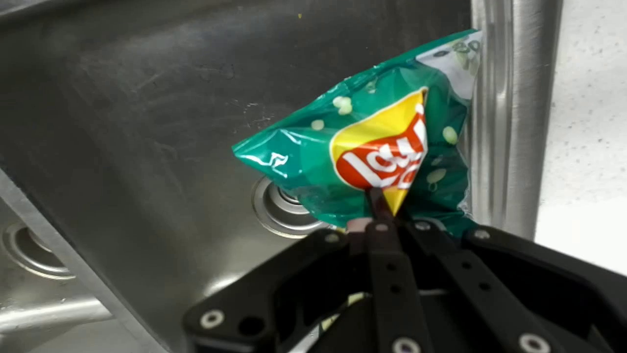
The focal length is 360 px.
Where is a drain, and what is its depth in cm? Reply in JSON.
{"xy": [29, 253], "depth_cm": 51.0}
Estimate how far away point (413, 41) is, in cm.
33.6
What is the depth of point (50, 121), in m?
0.327
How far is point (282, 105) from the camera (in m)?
0.384
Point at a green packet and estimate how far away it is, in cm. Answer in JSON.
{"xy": [371, 138], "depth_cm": 14.7}
